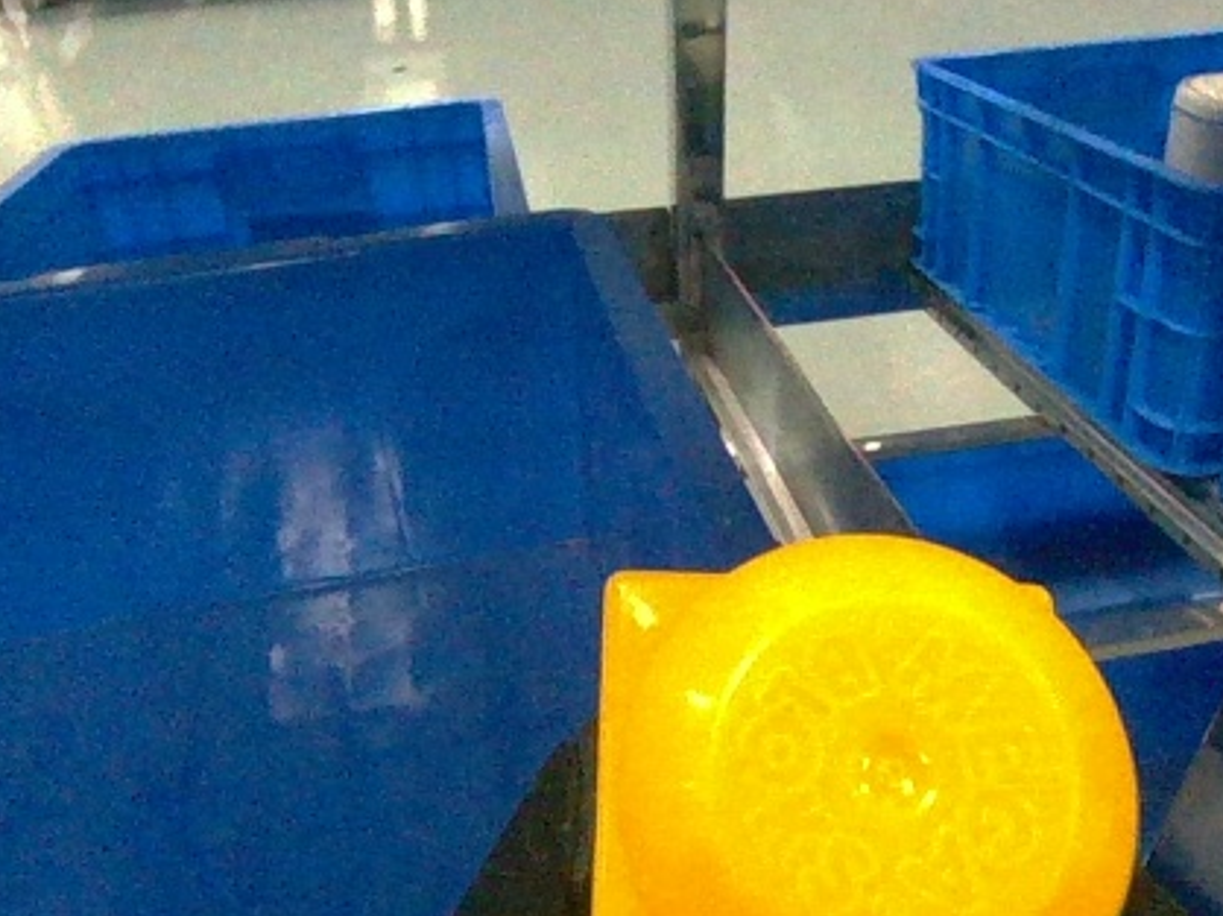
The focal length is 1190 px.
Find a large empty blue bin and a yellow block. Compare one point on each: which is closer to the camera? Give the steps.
Large empty blue bin: pixel (150, 677), depth ~ 52.7 cm
Yellow block: pixel (867, 850), depth ~ 6.4 cm
Compare the depths: 6.4 < 52.7
Answer: yellow block
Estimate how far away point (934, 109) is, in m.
0.912
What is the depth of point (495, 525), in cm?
57.3
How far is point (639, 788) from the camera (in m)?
0.069
